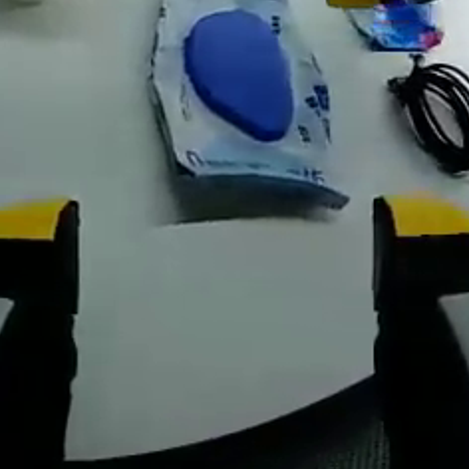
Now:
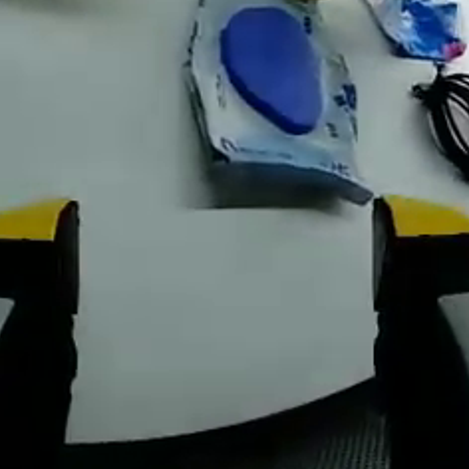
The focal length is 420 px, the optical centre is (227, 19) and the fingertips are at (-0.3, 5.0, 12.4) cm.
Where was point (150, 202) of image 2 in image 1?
[122, 219]
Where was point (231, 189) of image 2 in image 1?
[199, 203]
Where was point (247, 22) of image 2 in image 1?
[211, 28]
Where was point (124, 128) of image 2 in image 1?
[88, 146]
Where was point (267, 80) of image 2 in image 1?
[234, 87]
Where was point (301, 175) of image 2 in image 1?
[271, 185]
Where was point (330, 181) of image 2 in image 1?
[303, 189]
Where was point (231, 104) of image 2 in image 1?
[196, 115]
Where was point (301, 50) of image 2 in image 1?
[269, 52]
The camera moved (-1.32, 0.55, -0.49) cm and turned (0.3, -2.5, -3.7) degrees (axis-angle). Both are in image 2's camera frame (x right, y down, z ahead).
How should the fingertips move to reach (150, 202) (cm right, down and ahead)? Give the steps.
Same point in image 1: (122, 219)
Lens distortion: too large to triangulate
Depth by eye ≈ 19.2 cm
Right of the camera ≈ -3.8 cm
Down from the camera ≈ 9.1 cm
Offset = (right, down, depth) − fingertips = (-3.8, 9.1, 19.2) − (-0.3, 5.0, 12.4) = (-3.5, 4.1, 6.8) cm
Between the fingers? no
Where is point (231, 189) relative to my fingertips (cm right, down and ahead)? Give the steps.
Same point in image 1: (199, 203)
Lens distortion: too large to triangulate
Depth by eye ≈ 21.5 cm
Right of the camera ≈ 0.2 cm
Down from the camera ≈ 9.3 cm
Offset = (right, down, depth) − fingertips = (0.2, 9.3, 21.5) − (-0.3, 5.0, 12.4) = (0.5, 4.3, 9.1) cm
Between the fingers? no
